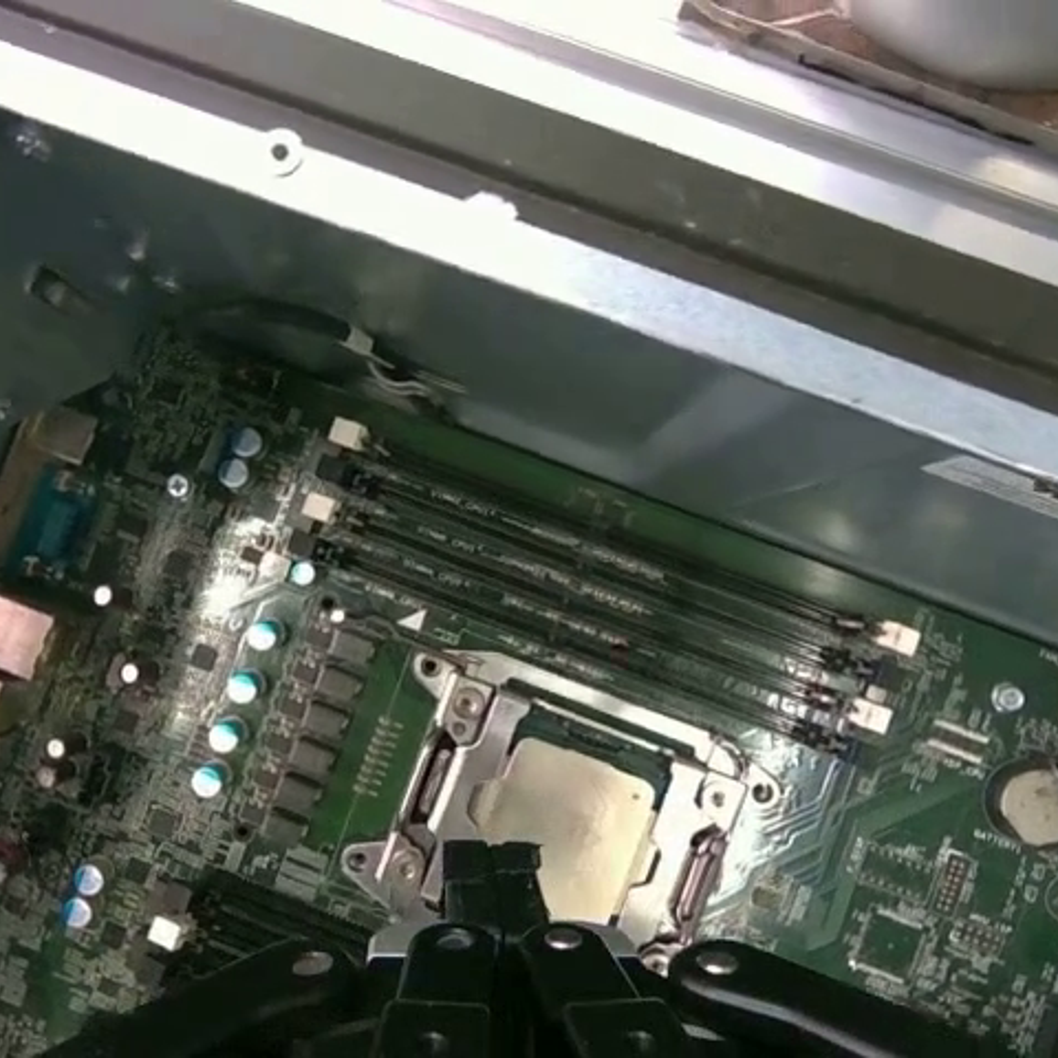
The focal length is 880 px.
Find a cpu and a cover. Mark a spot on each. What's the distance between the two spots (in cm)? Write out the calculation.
Cpu: pixel (578, 805), depth ≈ 22.5 cm
Cover: pixel (439, 772), depth ≈ 22.9 cm
Gap in the image plane ≈ 3.6 cm
Depth gap = 22.9 - 22.5 = 0.4 cm
Total distance = √(gap in the image plane² + depth gap²) = √(3.6² + 0.4²) = 3.6 cm
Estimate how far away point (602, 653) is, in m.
0.232
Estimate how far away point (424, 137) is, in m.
0.089
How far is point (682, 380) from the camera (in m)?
0.138
